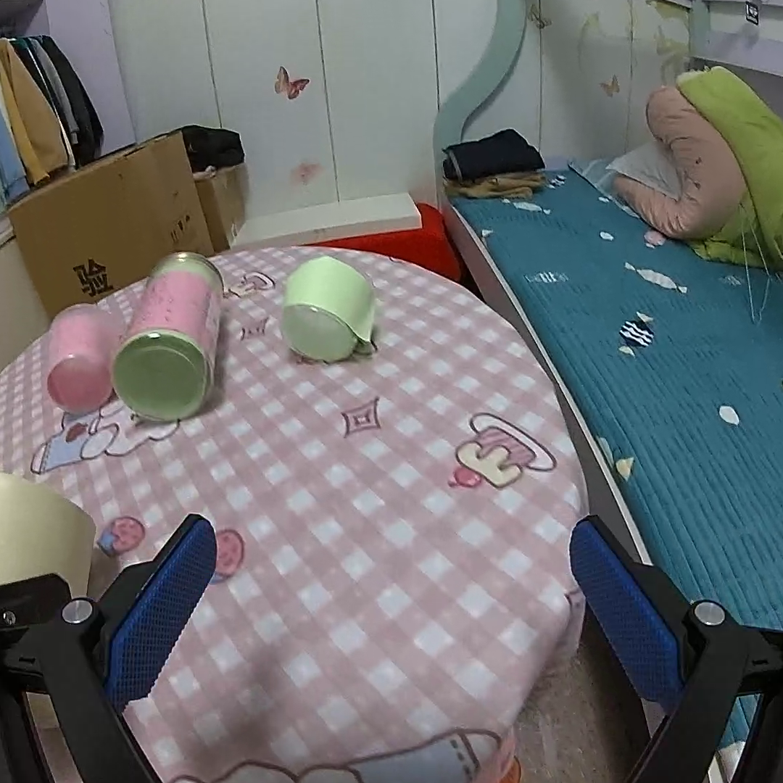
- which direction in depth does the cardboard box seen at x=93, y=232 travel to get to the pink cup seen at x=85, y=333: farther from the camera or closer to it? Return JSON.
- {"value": "closer"}
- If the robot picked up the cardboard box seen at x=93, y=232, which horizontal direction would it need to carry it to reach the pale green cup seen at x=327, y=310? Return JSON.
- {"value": "right"}
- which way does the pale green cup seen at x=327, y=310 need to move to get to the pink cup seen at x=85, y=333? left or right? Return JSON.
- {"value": "left"}
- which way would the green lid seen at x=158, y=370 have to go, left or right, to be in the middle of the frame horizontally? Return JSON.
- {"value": "right"}
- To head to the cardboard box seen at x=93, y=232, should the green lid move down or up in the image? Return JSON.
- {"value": "up"}
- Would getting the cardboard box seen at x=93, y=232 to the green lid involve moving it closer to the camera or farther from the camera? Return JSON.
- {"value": "closer"}
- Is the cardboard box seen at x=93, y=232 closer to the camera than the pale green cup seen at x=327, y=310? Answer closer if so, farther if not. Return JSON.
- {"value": "farther"}
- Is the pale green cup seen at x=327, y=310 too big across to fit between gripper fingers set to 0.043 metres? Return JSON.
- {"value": true}
